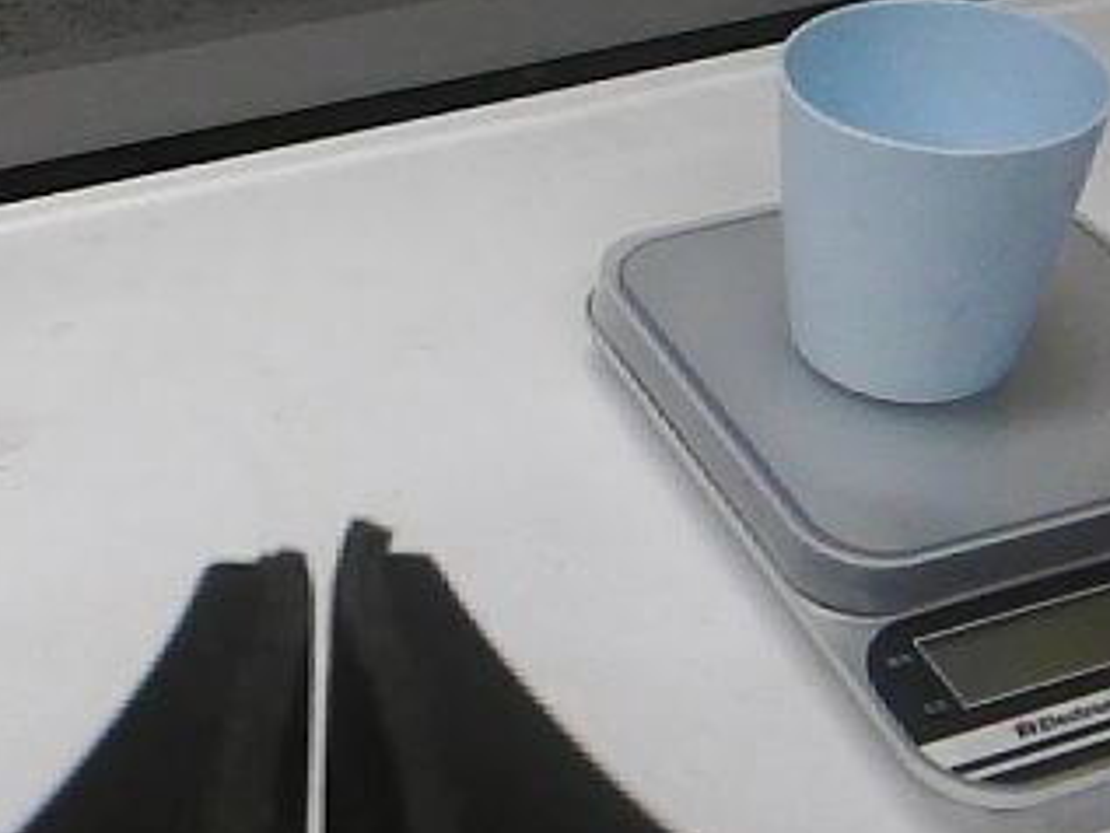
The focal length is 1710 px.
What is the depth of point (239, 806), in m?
0.085
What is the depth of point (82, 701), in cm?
42.3
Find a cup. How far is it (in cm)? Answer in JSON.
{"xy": [926, 183], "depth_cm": 38.7}
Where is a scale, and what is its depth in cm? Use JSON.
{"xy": [1097, 575], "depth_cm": 40.7}
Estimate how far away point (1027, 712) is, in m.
0.377
